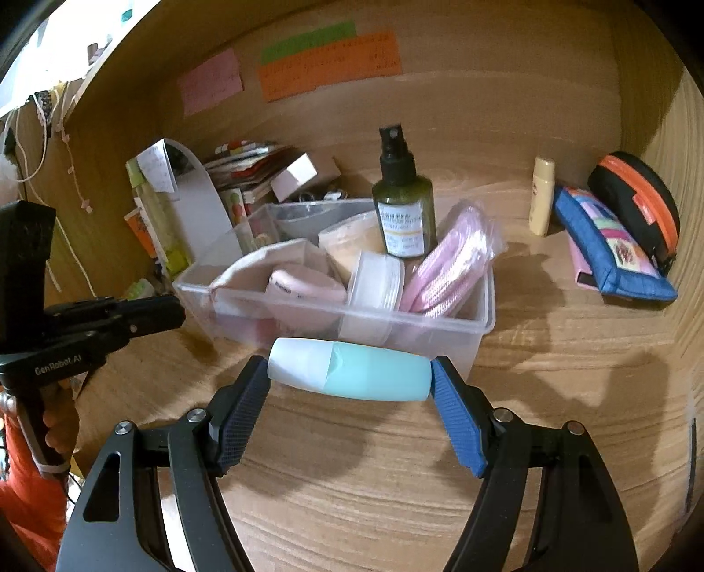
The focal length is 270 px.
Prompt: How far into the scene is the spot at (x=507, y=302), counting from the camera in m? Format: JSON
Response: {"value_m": 0.223}

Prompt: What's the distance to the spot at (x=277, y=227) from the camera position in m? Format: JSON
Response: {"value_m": 0.342}

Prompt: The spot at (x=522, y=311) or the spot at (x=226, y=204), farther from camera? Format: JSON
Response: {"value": "spot at (x=226, y=204)"}

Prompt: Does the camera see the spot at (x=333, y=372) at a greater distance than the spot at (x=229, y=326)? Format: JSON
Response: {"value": false}

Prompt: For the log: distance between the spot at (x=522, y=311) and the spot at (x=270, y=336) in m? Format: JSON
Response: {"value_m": 0.223}

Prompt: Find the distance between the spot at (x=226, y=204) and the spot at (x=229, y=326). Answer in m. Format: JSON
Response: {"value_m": 0.196}

